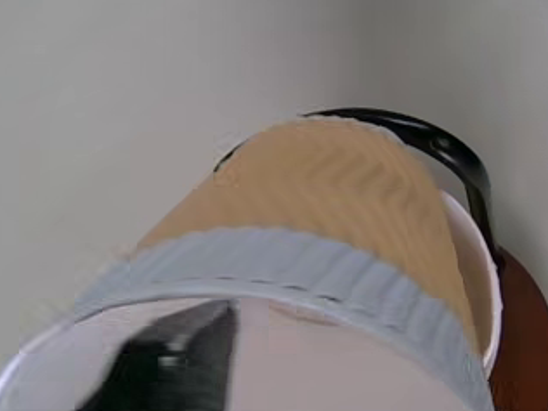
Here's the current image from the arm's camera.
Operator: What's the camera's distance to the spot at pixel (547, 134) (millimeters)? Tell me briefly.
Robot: Looks like 250 mm.
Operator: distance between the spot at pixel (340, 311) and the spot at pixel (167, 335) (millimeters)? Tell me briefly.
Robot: Estimated: 22 mm.
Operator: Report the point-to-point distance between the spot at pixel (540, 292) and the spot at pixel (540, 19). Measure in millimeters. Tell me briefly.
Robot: Roughly 111 mm.
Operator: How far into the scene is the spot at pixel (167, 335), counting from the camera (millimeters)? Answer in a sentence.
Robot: It's roughly 86 mm from the lens.
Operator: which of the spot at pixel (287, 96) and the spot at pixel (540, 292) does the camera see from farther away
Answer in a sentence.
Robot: The farther one is the spot at pixel (287, 96).
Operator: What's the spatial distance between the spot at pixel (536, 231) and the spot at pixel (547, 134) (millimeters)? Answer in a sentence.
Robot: I'd say 38 mm.
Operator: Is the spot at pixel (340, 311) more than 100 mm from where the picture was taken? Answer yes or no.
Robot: no
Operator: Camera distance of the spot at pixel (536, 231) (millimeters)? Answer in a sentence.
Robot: It's about 240 mm away.
